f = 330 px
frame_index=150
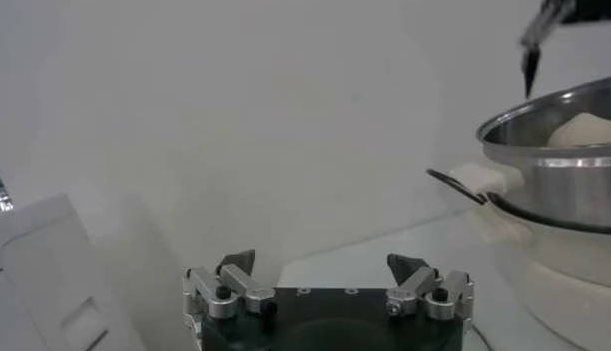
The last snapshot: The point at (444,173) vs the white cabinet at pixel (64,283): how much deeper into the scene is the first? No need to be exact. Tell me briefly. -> Around 13 centimeters deeper.
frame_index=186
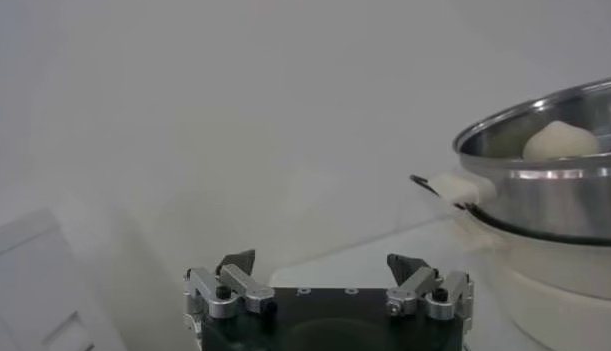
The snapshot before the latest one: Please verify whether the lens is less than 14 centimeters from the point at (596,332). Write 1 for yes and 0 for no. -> 0
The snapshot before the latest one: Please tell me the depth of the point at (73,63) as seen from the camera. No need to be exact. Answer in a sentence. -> I'd estimate 62 centimeters.
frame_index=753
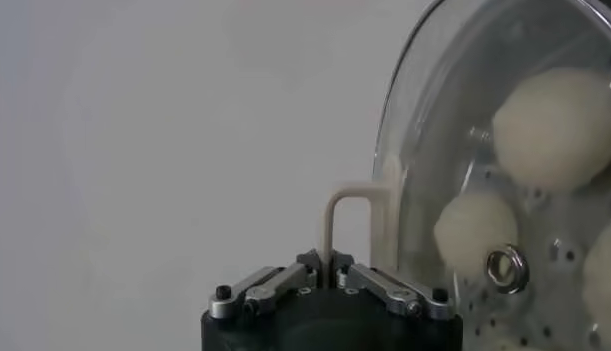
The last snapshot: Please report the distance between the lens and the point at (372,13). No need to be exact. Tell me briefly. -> Approximately 52 centimeters.
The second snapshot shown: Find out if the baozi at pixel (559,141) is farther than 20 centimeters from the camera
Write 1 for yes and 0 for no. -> 1
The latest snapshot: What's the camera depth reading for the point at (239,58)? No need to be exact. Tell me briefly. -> 50 centimeters from the camera.
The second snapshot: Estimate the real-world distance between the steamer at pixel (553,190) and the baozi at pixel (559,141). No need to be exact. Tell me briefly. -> ~19 centimeters
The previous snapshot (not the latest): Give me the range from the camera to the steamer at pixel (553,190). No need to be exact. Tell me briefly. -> 26 centimeters.
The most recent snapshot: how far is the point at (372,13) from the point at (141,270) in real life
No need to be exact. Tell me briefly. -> Looks like 53 centimeters.
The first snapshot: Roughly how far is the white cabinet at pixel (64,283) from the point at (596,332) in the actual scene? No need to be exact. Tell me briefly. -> Roughly 70 centimeters in a straight line.
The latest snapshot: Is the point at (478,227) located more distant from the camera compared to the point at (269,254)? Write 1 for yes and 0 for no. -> 0
